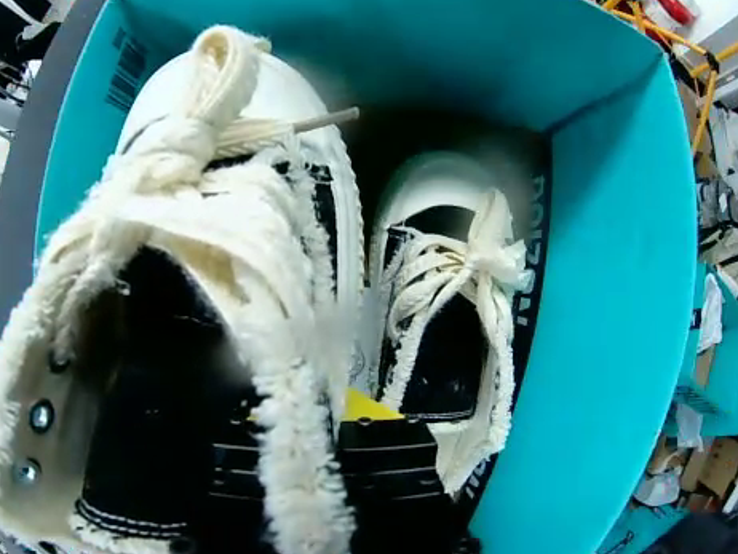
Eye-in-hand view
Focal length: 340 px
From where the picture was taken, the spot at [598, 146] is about 192 mm away.
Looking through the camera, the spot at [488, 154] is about 240 mm away.
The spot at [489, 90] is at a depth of 190 mm.
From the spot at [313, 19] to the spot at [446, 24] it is 71 mm.
